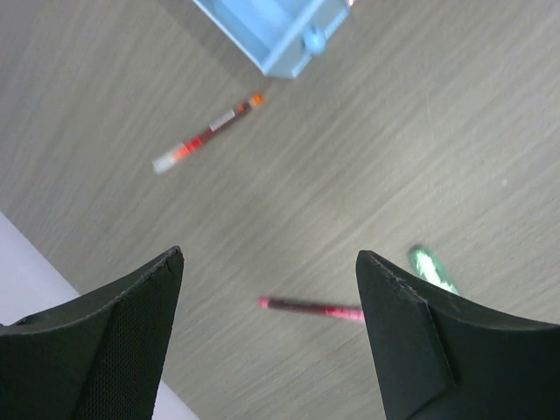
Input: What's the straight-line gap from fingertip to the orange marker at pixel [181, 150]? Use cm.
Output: 24.6
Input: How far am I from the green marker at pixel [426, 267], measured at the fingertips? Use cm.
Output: 22.0
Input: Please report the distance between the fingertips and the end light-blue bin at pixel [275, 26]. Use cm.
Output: 24.0
